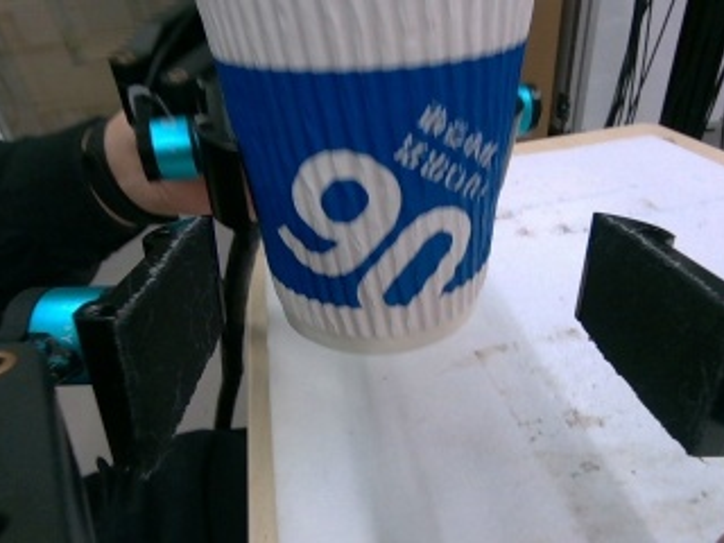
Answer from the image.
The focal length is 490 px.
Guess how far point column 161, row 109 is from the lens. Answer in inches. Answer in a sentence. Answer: In camera coordinates, point column 161, row 109 has a depth of 5.4 inches.
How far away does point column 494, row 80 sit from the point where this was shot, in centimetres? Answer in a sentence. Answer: The distance between the lens and point column 494, row 80 is 9.4 centimetres.
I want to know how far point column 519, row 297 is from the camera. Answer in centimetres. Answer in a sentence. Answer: Relative to the camera, point column 519, row 297 sits at a depth of 37.8 centimetres.
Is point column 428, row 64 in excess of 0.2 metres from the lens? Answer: no
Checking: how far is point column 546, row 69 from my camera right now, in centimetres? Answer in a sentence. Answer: Point column 546, row 69 has a depth from the camera of 195.0 centimetres.
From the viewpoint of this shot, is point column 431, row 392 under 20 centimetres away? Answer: no
